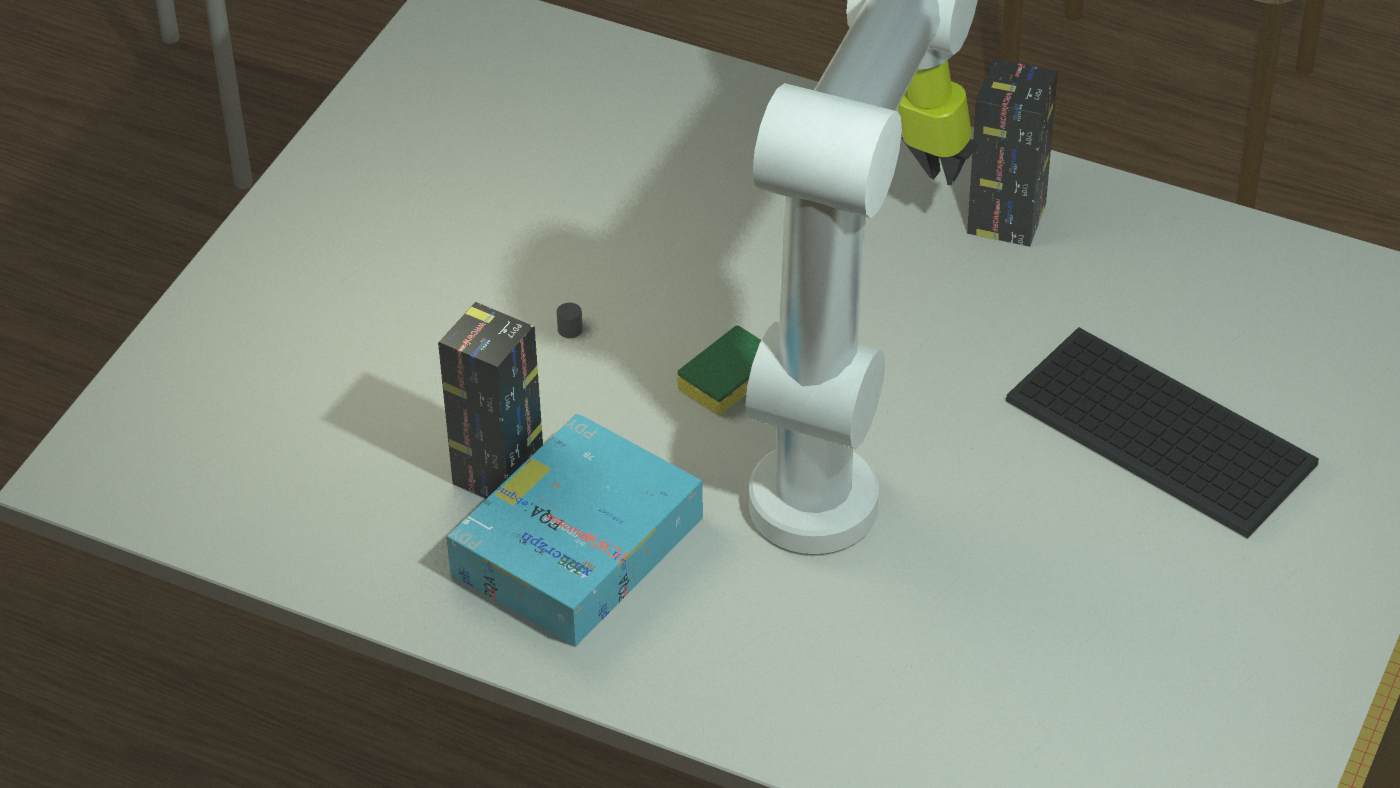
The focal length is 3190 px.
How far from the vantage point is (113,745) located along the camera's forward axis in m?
4.14

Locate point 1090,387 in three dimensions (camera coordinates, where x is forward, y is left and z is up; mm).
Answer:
(3335, -409, 7)

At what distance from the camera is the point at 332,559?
3204mm

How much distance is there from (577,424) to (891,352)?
36.8cm

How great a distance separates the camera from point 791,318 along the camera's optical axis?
9.911 ft

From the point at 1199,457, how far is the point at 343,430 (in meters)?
0.89

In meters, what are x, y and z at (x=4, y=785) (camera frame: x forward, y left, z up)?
(4.101, 0.896, -0.504)

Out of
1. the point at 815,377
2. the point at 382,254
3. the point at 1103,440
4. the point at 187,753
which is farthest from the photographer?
the point at 187,753

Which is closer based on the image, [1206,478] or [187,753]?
[1206,478]

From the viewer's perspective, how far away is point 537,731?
13.618 feet

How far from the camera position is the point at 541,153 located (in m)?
3.62

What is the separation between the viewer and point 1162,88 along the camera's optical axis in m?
5.02

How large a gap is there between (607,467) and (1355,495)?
0.76m

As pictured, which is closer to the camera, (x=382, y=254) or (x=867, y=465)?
(x=867, y=465)

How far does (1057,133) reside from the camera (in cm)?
494.8

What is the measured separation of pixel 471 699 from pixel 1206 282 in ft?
4.05

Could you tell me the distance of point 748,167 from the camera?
3.60m
